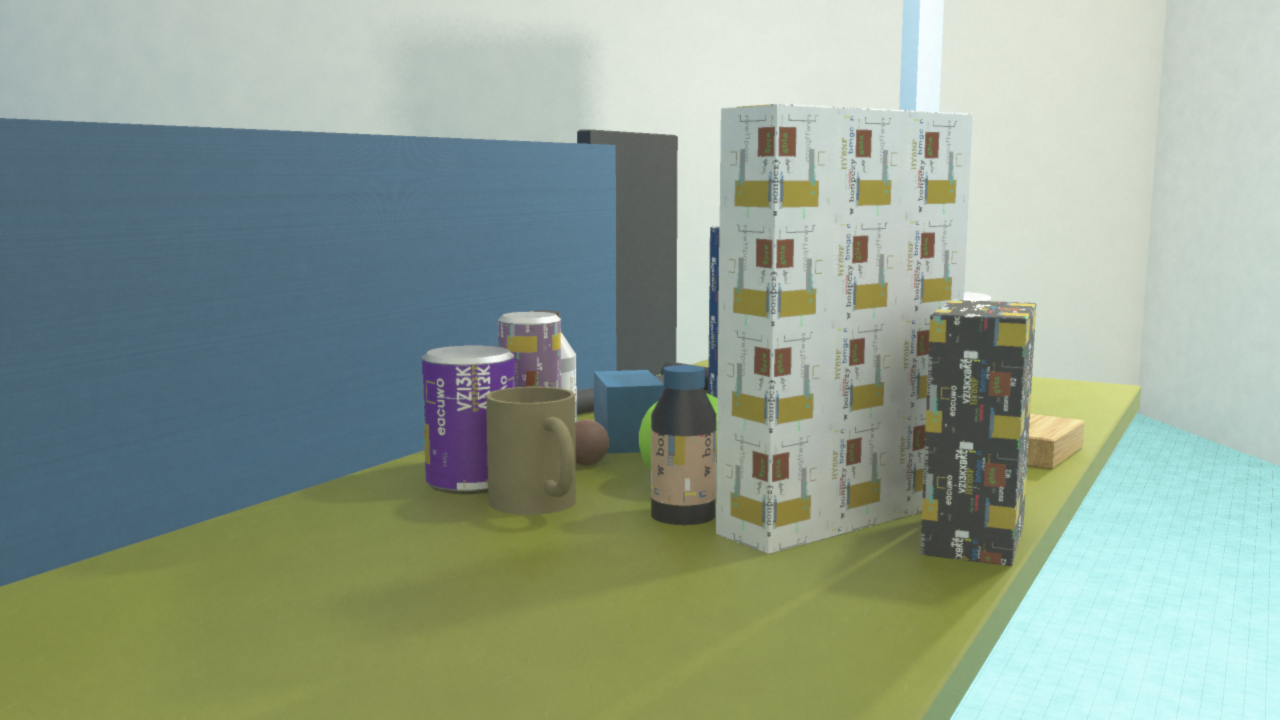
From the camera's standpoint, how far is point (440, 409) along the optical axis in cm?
89.0

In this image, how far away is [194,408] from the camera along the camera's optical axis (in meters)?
1.057

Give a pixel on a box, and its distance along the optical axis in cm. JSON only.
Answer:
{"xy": [831, 312], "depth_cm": 76.4}

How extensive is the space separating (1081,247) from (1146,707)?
2928 mm

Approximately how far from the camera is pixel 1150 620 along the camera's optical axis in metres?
2.617

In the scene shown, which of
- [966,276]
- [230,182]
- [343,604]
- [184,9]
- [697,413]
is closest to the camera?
[343,604]

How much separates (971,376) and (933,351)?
0.094ft

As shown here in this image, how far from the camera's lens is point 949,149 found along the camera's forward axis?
81.6cm

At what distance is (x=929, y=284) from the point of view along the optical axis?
2.696 ft

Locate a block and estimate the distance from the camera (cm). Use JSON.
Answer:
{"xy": [624, 405], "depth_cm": 102.7}

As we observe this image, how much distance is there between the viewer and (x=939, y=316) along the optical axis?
729 mm

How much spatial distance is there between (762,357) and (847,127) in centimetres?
16.3

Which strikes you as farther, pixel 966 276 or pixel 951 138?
pixel 966 276

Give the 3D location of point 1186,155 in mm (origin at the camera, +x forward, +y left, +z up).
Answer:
(4503, -2178, 815)

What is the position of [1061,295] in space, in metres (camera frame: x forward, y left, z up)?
(4.763, -1.777, 0.272)

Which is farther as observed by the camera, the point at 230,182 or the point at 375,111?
the point at 375,111

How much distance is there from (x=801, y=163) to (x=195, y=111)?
3.986 metres

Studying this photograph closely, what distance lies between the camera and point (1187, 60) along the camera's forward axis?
448.4cm

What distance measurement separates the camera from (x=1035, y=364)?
479.9 cm
